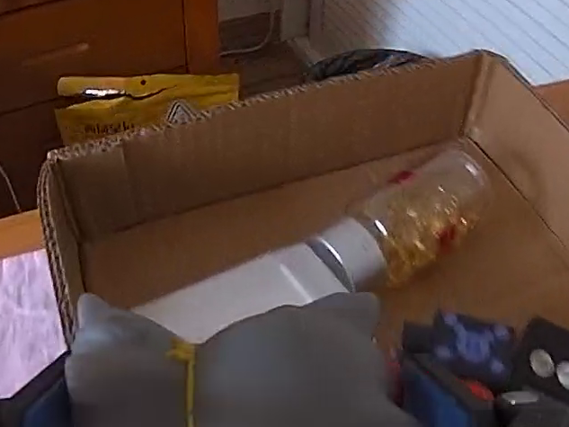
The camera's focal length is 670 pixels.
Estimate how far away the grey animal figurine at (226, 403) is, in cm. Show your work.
True size ≈ 6.1 cm
Edge pixels: (74, 411), (388, 396)
Size in the image = √((388 - 74)² + (411 - 396)²) = 314 px
Distance = focal length × true size / size in the image = 670 × 6.1 / 314 = 13.0 cm
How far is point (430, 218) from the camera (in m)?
0.301
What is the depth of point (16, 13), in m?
0.768
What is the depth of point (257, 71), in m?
1.401
